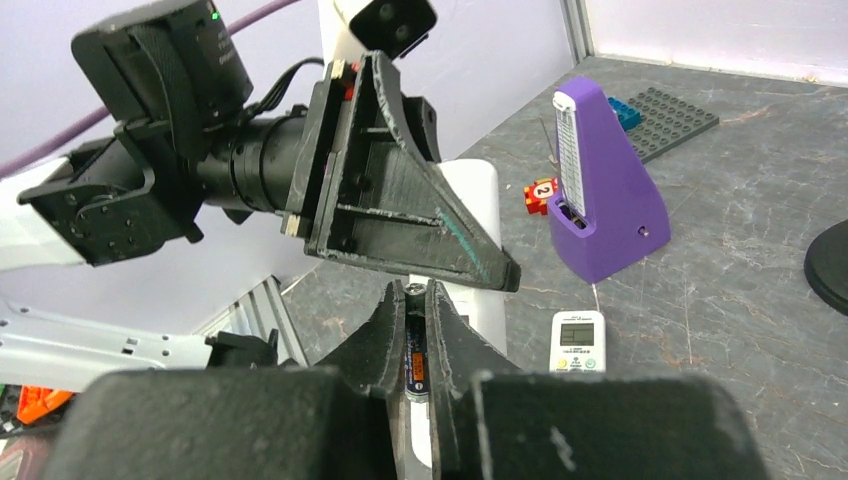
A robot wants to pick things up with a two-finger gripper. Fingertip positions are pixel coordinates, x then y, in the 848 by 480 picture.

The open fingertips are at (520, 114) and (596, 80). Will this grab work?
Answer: No

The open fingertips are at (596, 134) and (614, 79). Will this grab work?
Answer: No

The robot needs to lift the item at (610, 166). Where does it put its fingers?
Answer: [[536, 126], [639, 113]]

